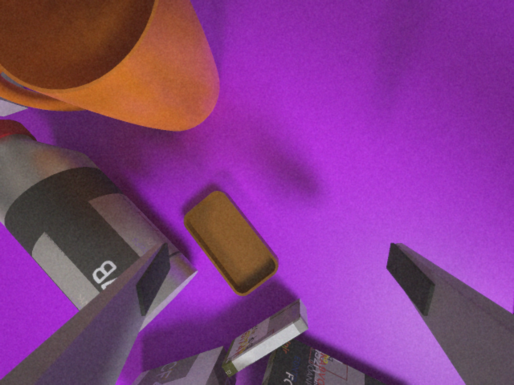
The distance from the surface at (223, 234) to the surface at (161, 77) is 11.4 centimeters.
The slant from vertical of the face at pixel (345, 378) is 30°.
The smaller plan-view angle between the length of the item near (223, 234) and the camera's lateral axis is 51°.
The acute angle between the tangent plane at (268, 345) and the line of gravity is 90°.
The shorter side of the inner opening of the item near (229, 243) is 3.5 centimeters.
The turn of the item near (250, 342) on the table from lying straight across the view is 35°.
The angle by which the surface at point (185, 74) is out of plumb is 3°.
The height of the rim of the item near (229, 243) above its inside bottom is 0.8 centimeters.
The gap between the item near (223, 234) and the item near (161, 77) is 5.0 centimeters.
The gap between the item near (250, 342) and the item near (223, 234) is 2.4 centimeters.
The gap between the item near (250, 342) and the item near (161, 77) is 14.3 centimeters.
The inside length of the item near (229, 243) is 6.8 centimeters.
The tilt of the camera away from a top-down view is 9°.
